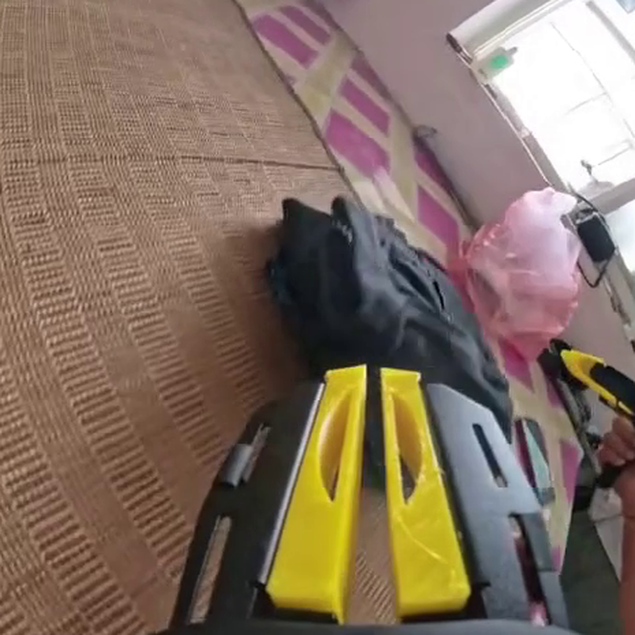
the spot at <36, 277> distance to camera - 31 centimeters
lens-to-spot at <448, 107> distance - 117 centimeters
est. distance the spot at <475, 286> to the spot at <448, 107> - 74 centimeters
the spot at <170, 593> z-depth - 24 centimeters
